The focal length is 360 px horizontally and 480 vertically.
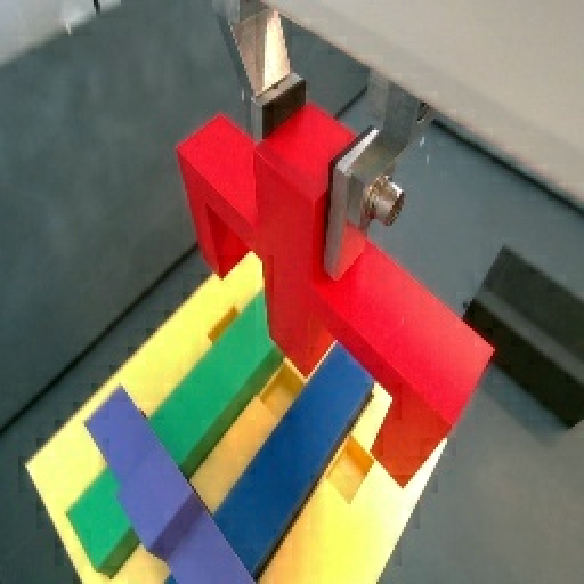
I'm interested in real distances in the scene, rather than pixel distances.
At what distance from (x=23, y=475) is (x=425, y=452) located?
0.351m

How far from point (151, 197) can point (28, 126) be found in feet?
0.392

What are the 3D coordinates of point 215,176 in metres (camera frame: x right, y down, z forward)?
(-0.034, -0.043, 0.172)

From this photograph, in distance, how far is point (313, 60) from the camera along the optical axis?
0.513 meters

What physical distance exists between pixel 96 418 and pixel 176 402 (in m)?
0.053

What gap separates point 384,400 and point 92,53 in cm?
38.0

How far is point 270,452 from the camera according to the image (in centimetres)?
24.8

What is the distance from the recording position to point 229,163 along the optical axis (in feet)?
0.577

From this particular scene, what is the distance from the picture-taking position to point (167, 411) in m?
0.260

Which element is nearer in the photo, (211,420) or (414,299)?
(414,299)

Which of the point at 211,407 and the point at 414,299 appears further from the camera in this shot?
the point at 211,407

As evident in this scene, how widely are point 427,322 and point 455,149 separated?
45.7 centimetres

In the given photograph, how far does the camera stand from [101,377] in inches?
14.24

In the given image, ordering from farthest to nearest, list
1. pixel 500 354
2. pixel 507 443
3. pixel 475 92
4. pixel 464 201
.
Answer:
pixel 464 201 > pixel 500 354 > pixel 507 443 > pixel 475 92

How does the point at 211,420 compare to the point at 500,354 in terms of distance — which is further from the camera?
the point at 500,354

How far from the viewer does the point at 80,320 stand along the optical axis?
0.364 metres

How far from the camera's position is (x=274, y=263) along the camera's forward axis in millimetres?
158

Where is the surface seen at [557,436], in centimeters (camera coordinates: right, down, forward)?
(25.3, 9.9, 32.8)

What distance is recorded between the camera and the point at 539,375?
327 mm

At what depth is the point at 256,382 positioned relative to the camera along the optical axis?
0.946 ft

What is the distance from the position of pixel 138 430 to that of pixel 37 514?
15.2 cm

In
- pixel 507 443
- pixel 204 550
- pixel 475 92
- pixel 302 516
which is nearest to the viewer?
pixel 475 92

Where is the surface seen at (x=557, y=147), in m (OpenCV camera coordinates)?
(0.043, -0.018, 0.056)
